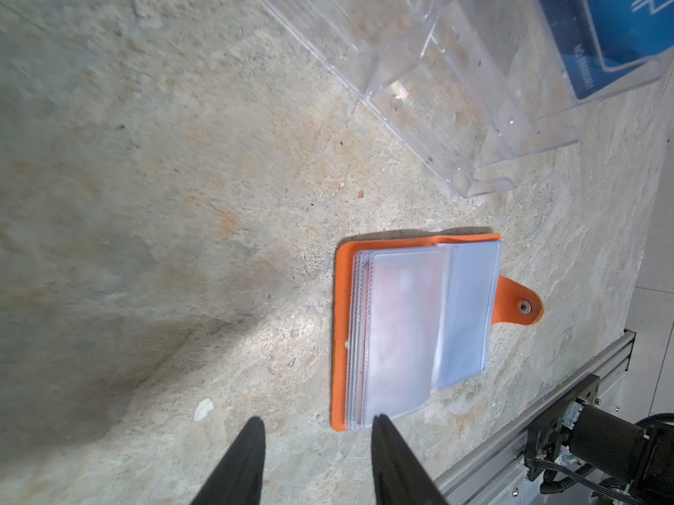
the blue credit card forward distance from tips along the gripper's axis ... 89 millimetres
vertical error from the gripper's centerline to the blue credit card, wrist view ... 118 millimetres up
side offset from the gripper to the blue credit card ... 128 millimetres to the right
